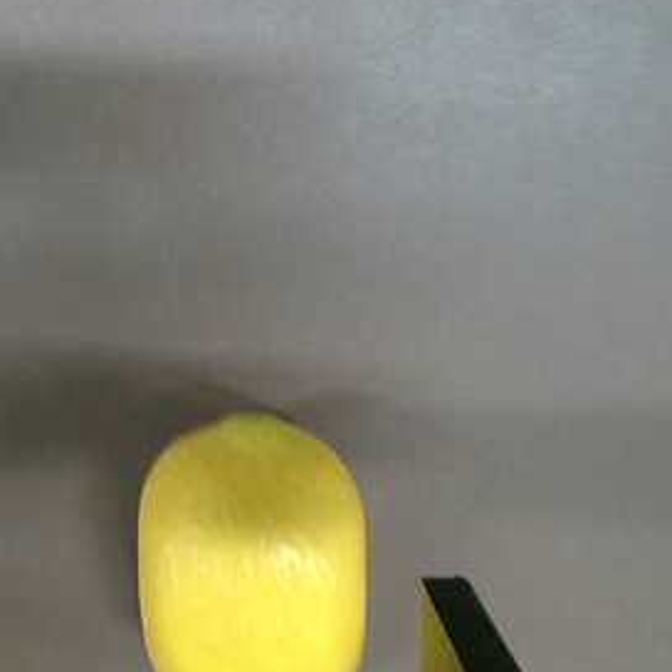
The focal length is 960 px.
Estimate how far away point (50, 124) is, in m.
0.265
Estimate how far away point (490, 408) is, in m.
0.273
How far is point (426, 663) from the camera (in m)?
0.145
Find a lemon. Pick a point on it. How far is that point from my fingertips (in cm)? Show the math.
Where the fingertips would meet: pixel (140, 594), depth ≈ 16.4 cm
Lemon: pixel (250, 515), depth ≈ 22.6 cm
Forward = object depth − fingertip depth = 22.6 − 16.4 = 6.2 cm
Right of the fingertips ≈ 2.2 cm
Down from the fingertips ≈ 0.4 cm
Total distance = √(forward² + right² + down²) = √(6.2² + 2.2² + 0.4²) = 6.6 cm
